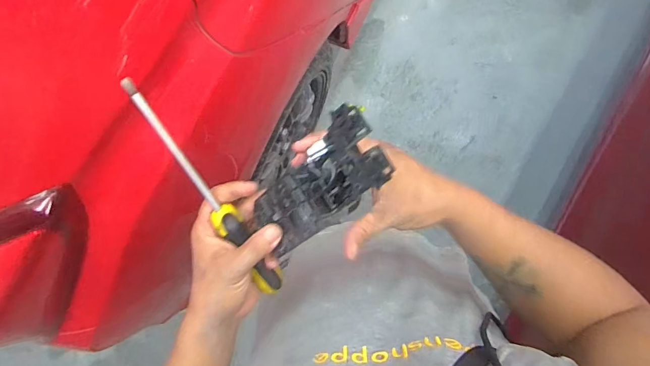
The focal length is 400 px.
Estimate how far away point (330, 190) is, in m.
0.34
